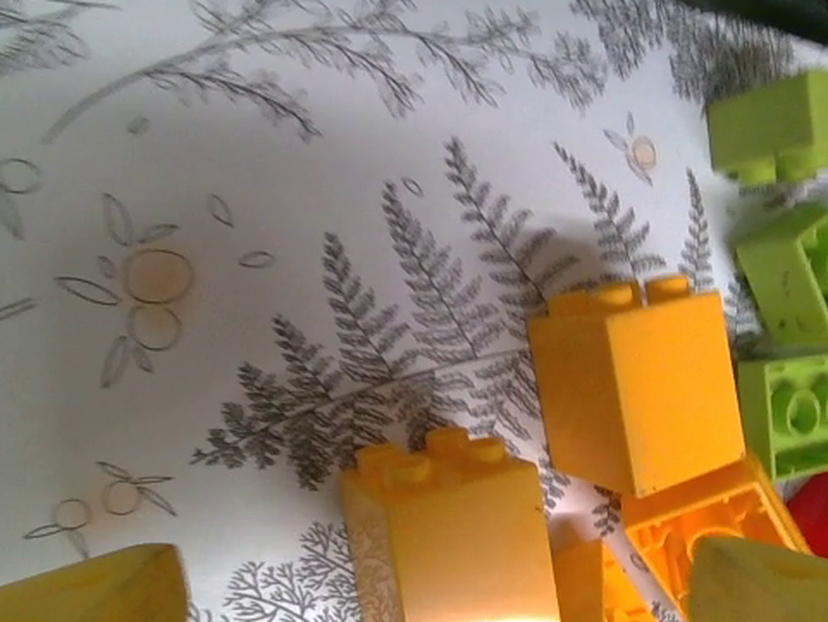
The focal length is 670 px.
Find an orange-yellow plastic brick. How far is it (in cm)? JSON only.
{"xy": [443, 521], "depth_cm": 12.0}
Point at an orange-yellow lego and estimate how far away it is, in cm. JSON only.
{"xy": [734, 500], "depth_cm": 14.9}
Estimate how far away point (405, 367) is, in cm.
15.2
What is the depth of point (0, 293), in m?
0.122
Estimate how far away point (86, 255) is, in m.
0.127
